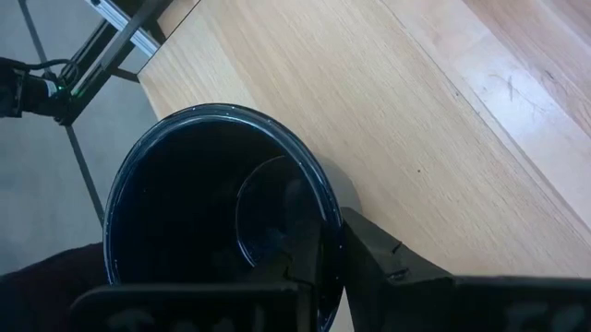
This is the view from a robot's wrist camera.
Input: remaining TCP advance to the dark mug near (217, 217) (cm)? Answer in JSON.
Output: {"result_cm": 4.2}
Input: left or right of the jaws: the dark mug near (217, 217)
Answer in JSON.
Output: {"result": "left"}
